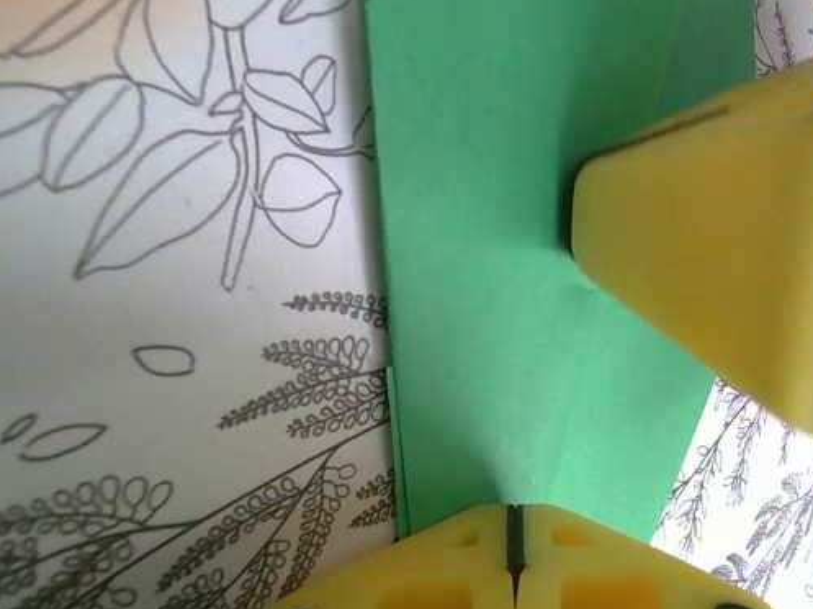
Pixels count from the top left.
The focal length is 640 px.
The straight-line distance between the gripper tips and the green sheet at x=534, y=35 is 7.0 centimeters.
